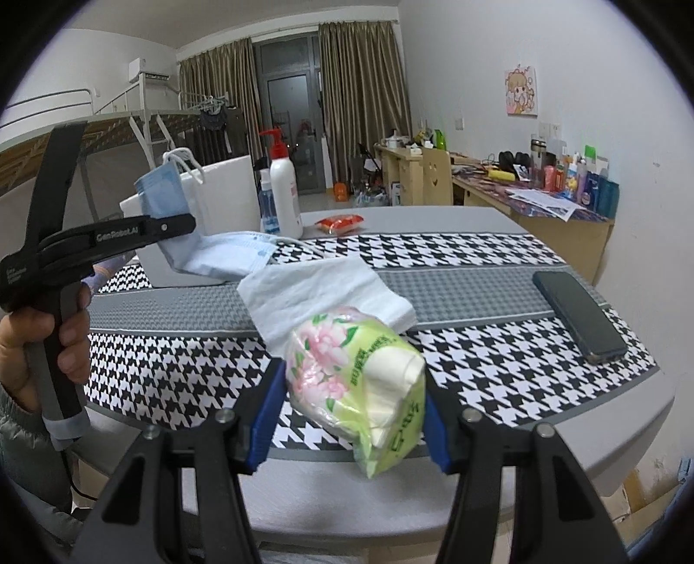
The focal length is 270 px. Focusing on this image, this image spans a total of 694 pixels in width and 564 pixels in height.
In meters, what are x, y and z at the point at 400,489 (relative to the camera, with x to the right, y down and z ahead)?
(0.033, 0.119, 0.130)

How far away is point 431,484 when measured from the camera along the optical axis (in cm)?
12.9

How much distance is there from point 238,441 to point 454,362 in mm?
191

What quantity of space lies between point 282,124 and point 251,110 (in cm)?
52.5

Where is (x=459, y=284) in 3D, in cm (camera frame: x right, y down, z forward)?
(13.7, -1.3, 30.7)

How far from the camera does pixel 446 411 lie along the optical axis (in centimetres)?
7.9

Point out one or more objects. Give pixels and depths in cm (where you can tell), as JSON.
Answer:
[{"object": "green floral tissue pack", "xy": [360, 373], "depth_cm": 9.8}, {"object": "red snack packet", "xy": [341, 224], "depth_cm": 44.1}, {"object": "white tissue sheet", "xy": [321, 291], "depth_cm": 20.1}, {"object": "dark phone", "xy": [579, 315]}]

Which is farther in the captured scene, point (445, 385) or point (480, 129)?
point (480, 129)

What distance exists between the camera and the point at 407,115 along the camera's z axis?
3.015 meters

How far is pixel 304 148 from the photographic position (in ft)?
11.436

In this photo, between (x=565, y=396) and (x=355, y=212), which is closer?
(x=565, y=396)

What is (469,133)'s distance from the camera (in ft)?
5.389

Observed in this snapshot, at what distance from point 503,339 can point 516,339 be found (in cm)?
1.6

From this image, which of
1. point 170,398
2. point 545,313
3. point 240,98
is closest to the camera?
point 170,398

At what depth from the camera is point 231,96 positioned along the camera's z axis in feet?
8.969

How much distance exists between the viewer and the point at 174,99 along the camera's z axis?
2.521m

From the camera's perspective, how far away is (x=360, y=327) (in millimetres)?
108

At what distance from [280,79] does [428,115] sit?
88.10 inches
